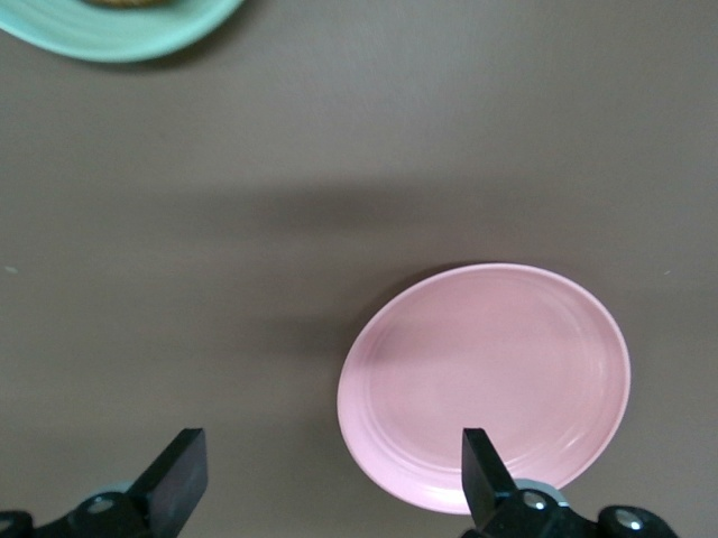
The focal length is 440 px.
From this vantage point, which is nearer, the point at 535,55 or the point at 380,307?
the point at 535,55

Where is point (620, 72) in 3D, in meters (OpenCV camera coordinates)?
(0.150, -0.117, 0.250)

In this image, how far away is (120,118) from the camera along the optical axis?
256mm

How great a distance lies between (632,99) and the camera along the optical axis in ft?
0.837

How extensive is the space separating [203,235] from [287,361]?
0.344ft

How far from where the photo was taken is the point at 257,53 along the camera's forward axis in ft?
0.805

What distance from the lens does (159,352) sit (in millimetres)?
307

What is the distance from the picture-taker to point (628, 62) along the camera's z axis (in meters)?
0.249

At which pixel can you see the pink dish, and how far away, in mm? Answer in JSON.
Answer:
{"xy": [486, 387], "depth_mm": 318}

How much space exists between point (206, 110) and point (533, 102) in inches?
7.59

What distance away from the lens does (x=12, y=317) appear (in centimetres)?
29.8

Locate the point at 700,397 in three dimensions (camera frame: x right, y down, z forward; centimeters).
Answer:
(25.5, 9.3, 32.5)

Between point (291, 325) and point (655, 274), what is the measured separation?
0.251 meters

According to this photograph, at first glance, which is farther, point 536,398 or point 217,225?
point 536,398

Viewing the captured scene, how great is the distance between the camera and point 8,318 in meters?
0.298

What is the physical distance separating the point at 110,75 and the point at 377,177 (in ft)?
0.543

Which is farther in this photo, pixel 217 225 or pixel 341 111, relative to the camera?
pixel 217 225

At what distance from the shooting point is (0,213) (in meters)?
0.274
